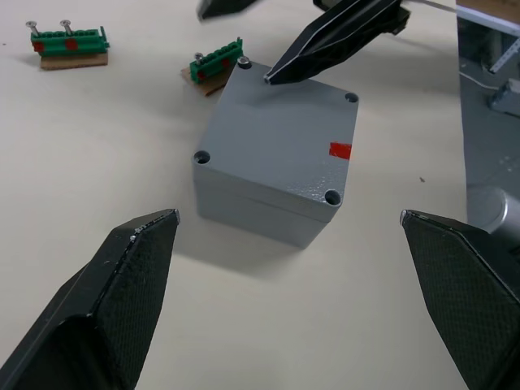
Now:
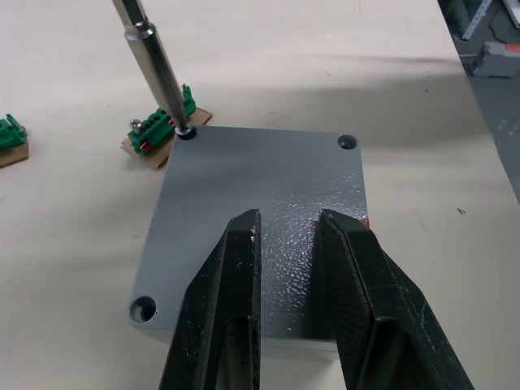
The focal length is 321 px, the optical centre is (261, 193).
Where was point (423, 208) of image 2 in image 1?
[395, 171]
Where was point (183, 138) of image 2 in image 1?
[241, 67]
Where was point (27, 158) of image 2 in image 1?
[106, 64]
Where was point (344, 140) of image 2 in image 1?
[349, 97]
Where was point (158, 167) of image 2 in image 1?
[206, 95]
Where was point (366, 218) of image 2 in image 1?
[348, 140]
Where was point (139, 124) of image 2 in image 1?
[201, 57]
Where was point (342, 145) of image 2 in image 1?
[347, 99]
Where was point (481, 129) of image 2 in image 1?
[456, 129]
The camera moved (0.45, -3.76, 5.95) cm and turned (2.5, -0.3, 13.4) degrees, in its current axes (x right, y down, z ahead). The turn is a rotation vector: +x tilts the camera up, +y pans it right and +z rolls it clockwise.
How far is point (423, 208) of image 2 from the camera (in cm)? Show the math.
In image 1: (395, 171)
Lens distortion: small
Corrected for the turn = (395, 171) rotated by (-2.5, 0.3, -13.4) degrees = (389, 154)
Parallax in y = 154 - 208 = -54 px
Pixels from centre = 154 - 193 = -39 px
Depth = (focal length * move down - pixels from centre * move ahead) / parallax = (321 * (-3.76) - (-39) * 5.95) / (-54) = (-1206.96 - (-232.05)) / (-54) = -974.91 / (-54) = 18.1 cm
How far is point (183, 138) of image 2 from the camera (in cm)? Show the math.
In image 1: (241, 67)
Lens distortion: small
Corrected for the turn = (241, 67) rotated by (-2.5, 0.3, -13.4) degrees = (216, 91)
Parallax in y = 91 - 138 = -47 px
Pixels from centre = 91 - 193 = -102 px
Depth = (focal length * move down - pixels from centre * move ahead) / parallax = (321 * (-3.76) - (-102) * 5.95) / (-47) = (-1206.96 - (-606.9)) / (-47) = -600.06 / (-47) = 12.8 cm
